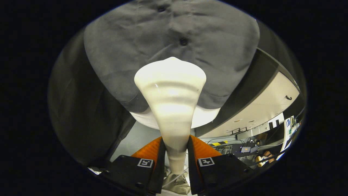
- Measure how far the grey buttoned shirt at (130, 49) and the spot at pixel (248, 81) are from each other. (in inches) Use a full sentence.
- The distance from the grey buttoned shirt at (130, 49) to the spot at pixel (248, 81) is 12.5 in.
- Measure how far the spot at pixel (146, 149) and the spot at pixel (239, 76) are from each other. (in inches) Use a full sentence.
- The distance from the spot at pixel (146, 149) to the spot at pixel (239, 76) is 10.5 in.
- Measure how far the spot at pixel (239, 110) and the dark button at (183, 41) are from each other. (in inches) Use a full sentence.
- The distance from the spot at pixel (239, 110) to the dark button at (183, 41) is 11.5 in.
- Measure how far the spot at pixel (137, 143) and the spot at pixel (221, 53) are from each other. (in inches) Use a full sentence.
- The distance from the spot at pixel (137, 143) to the spot at pixel (221, 53) is 53.7 in.
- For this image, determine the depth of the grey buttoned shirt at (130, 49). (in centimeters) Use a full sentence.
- Relative to the camera, the grey buttoned shirt at (130, 49) sits at a depth of 13.9 cm.
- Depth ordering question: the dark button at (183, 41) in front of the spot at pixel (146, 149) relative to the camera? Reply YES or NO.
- NO
